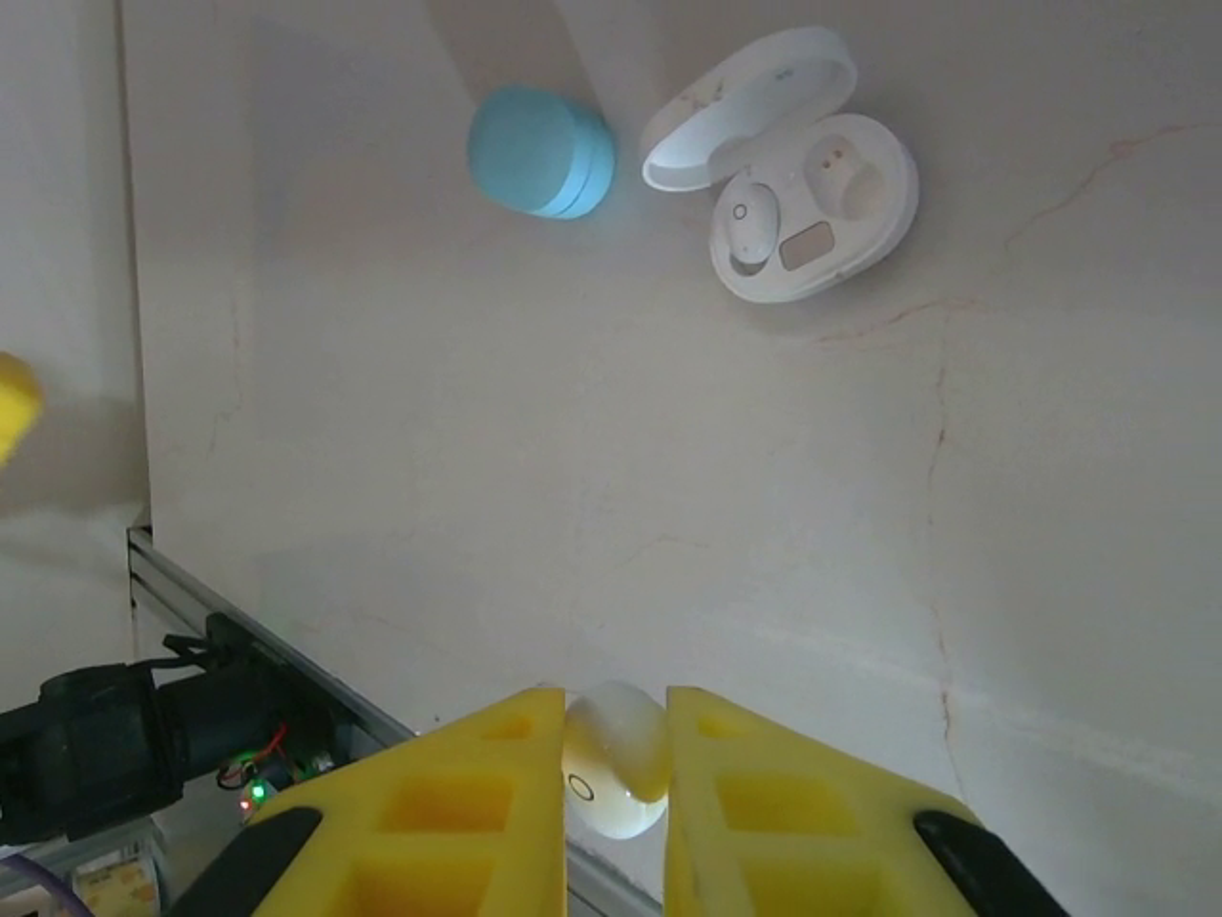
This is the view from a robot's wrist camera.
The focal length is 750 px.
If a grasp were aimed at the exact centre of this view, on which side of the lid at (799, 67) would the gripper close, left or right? Left.
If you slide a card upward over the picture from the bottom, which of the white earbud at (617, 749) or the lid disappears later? The lid.
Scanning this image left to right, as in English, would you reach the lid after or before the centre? After.
